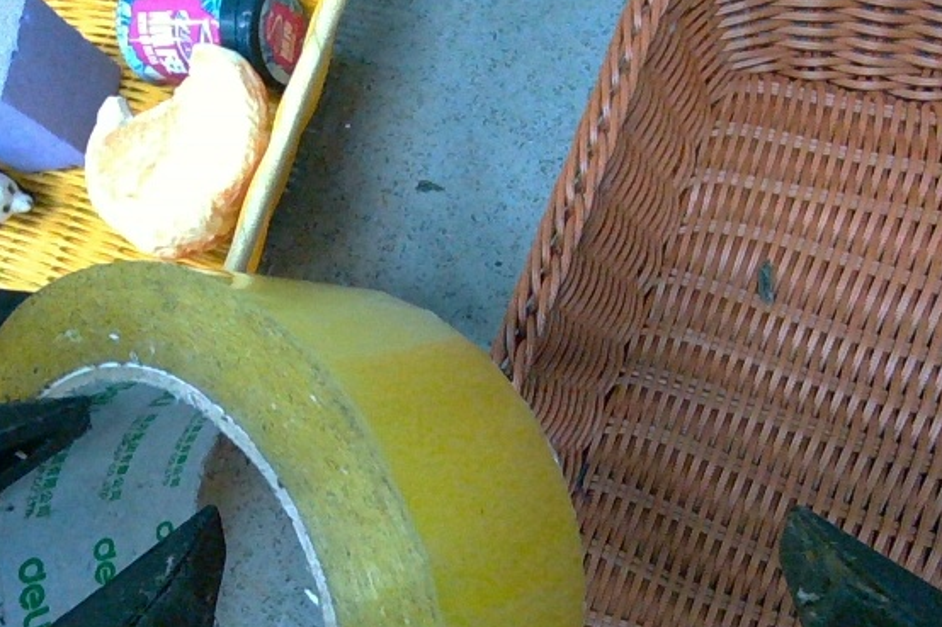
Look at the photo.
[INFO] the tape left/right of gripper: left
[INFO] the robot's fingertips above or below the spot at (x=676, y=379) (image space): below
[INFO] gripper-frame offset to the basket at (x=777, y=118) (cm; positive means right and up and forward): [12.9, 2.3, 20.7]
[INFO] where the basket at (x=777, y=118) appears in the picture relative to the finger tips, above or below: above
